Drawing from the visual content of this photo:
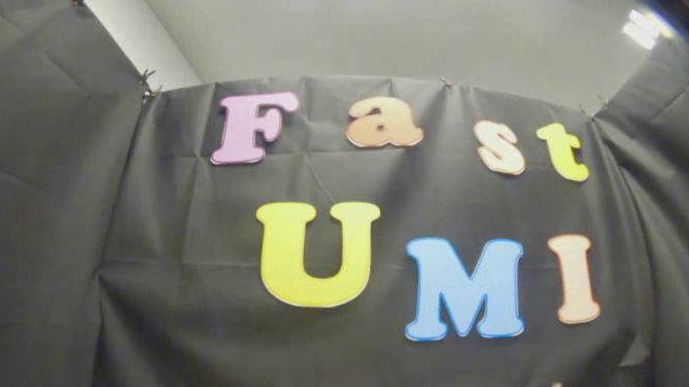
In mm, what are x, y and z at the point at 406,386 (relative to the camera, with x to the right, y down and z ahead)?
(193, 558, 725)

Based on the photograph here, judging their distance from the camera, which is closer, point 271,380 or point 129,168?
point 271,380

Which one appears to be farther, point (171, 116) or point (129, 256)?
point (171, 116)

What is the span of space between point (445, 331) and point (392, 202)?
447 millimetres

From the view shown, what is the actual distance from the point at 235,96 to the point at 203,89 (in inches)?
6.89

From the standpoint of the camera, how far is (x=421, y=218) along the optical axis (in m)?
0.96

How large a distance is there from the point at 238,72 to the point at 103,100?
184.9cm

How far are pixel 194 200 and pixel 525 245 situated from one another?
1066mm

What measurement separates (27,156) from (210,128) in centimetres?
65.5

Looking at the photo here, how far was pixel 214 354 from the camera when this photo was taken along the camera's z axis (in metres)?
0.74

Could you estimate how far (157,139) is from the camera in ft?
3.57

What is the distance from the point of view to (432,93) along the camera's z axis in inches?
47.75

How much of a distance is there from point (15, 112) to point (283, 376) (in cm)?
109.4

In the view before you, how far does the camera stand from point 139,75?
1.15 metres

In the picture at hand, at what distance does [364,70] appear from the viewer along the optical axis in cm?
259.2

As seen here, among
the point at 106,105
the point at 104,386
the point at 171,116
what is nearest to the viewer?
the point at 104,386

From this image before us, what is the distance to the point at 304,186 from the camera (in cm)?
100.4

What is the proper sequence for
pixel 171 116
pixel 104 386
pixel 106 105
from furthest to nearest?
pixel 171 116, pixel 106 105, pixel 104 386

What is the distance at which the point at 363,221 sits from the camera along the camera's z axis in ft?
3.11

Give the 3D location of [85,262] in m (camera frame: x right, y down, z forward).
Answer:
(-0.747, 0.192, 0.725)

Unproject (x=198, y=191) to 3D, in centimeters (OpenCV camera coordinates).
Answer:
(-46.5, -2.0, 99.2)

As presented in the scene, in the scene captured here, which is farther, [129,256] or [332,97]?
[332,97]

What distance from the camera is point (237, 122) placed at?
112.6 centimetres
